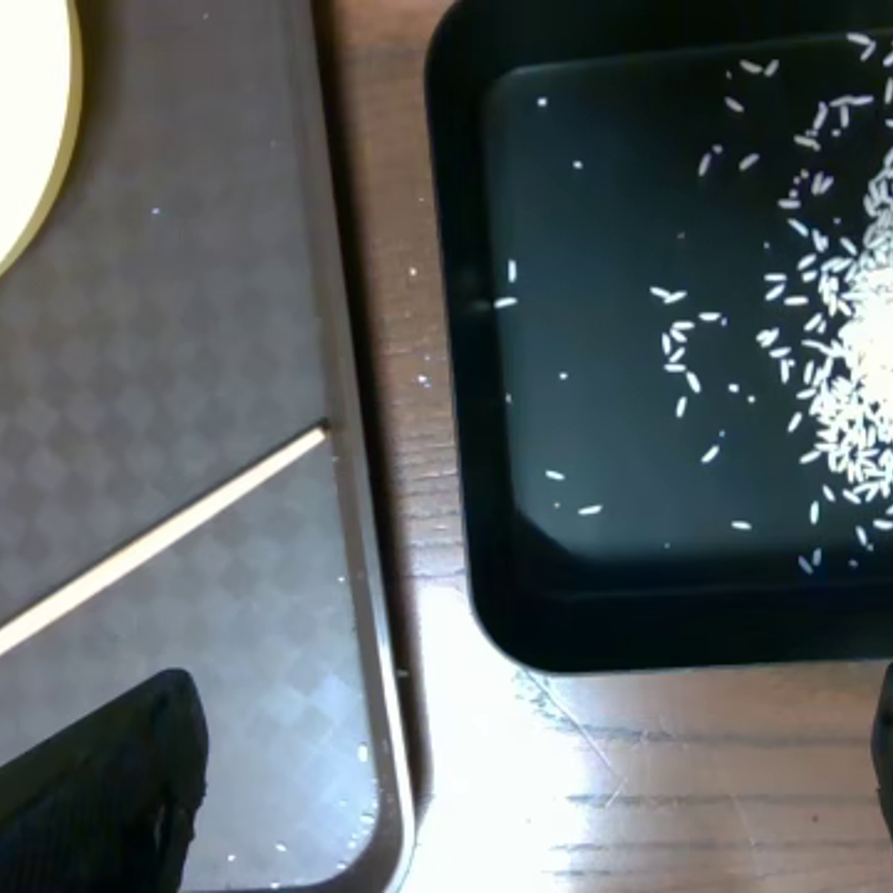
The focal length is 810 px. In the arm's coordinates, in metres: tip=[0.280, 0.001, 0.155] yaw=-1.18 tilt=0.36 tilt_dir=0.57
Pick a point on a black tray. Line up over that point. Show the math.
Black tray: at (576, 90)
Spot straight below the gripper: (559, 513)
Gap right in the image ≈ 0.003 m
Gap up in the image ≈ 0.131 m
Image right, in the arm's axes = (cos(yaw), sin(yaw)) = (cos(-1.18), sin(-1.18)) = (0.381, -0.925)
Image up, in the arm's axes = (-sin(yaw), cos(yaw)) = (0.925, 0.381)
Move = gap right * image right + gap up * image up = 0.003 * (0.381, -0.925) + 0.131 * (0.925, 0.381) = (0.122, 0.047) m
Goal = tip + move = (0.280, 0.001) + (0.122, 0.047) = (0.402, 0.048) m
Distance to move = sqrt(0.122^2 + 0.047^2) = 0.131 m
Lined up to begin with (within 0.02 m)? 0.131 >= 0.02, so no
